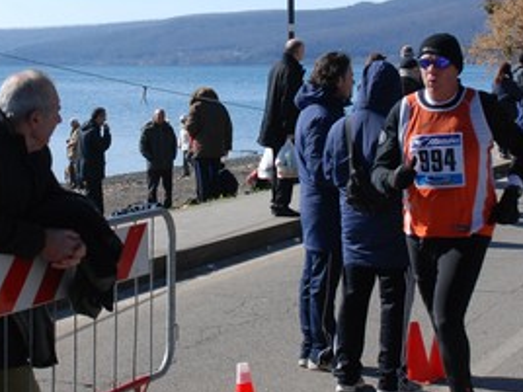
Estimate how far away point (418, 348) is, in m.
7.027
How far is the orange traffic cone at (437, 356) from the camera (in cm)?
709.8
